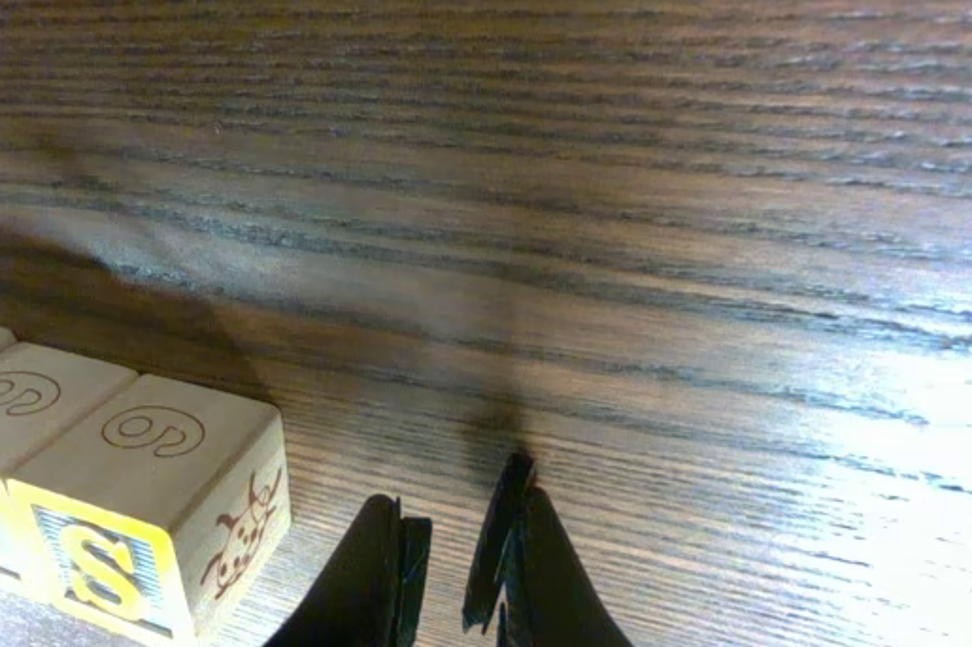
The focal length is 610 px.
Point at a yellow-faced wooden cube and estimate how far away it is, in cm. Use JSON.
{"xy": [153, 498], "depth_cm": 9.0}
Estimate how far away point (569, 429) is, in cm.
9.4
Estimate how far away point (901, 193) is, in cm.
6.7
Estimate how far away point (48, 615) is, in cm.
18.1
